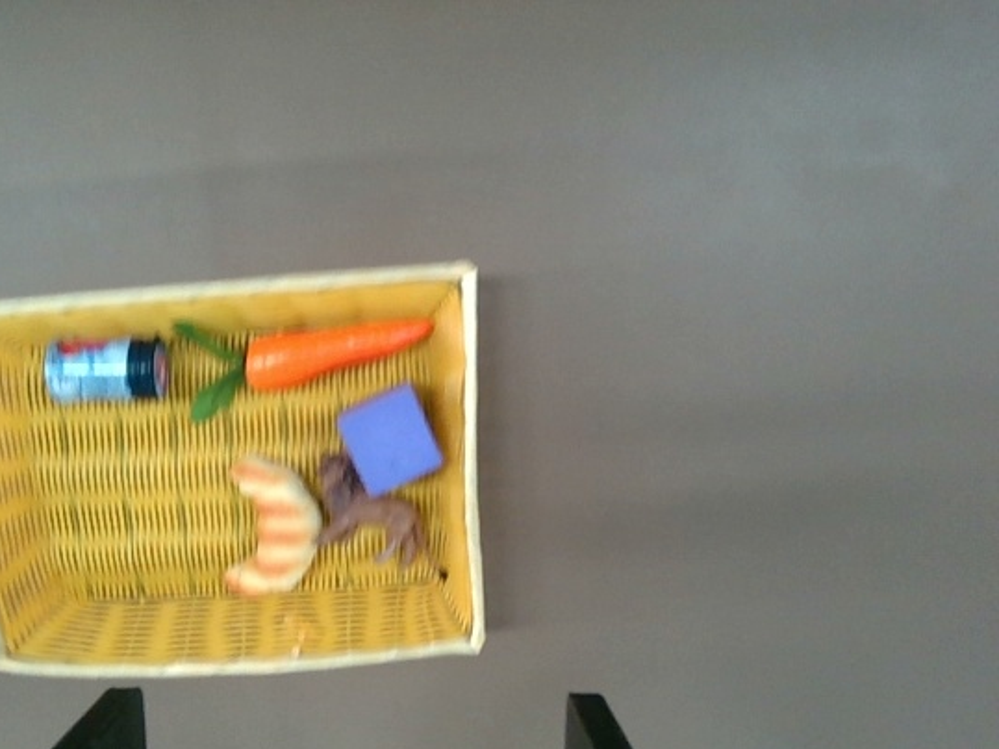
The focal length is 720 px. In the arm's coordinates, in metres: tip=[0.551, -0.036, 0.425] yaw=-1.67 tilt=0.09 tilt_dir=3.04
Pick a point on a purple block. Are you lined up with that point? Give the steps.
Purple block: at (388, 434)
Spot straight below the gripper: (389, 429)
Gap right in the image ≈ -0.001 m
Gap up in the image ≈ -0.003 m
Image right, in the arm's axes = (cos(yaw), sin(yaw)) = (cos(-1.67), sin(-1.67)) = (-0.099, -0.995)
Image up, in the arm's axes = (-sin(yaw), cos(yaw)) = (0.995, -0.099)
Move = gap right · image right + gap up · image up = -0.001 · (-0.099, -0.995) + (-0.003) · (0.995, -0.099) = (-0.003, 0.001) m
New position = tip + move = (0.551, -0.036) + (-0.003, 0.001) = (0.548, -0.035) m
Distance to move = √((-0.003)² + 0.001²) = 0.003 m
Lined up (within 0.02 m)? 0.003 < 0.02, so yes
